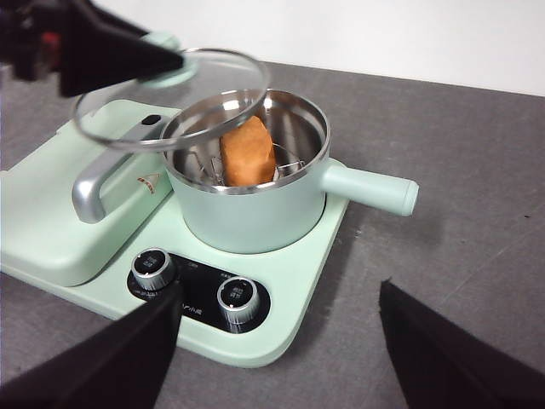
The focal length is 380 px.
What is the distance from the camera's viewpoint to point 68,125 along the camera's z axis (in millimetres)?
495

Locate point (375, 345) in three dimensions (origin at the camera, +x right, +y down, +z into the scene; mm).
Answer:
(88, 131, 354)

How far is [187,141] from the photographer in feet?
1.065

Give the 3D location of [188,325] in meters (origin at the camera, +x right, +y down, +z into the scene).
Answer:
(-0.075, 0.101, 0.317)

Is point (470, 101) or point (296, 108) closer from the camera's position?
point (296, 108)

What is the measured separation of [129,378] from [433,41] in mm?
698

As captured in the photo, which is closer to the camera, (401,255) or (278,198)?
(278,198)

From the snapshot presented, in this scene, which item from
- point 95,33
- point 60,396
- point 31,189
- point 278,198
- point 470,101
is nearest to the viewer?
point 60,396

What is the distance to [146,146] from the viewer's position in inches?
13.11

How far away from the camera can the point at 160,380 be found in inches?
4.19

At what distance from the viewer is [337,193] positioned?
349 millimetres

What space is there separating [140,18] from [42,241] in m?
0.655

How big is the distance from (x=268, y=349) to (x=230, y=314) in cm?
4.0

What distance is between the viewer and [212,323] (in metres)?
0.316

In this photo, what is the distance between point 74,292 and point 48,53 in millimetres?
203

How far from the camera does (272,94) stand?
392mm

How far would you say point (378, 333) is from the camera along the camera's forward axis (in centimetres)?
36.1

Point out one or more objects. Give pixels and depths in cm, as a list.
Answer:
- potato [248,152]: 34.3 cm
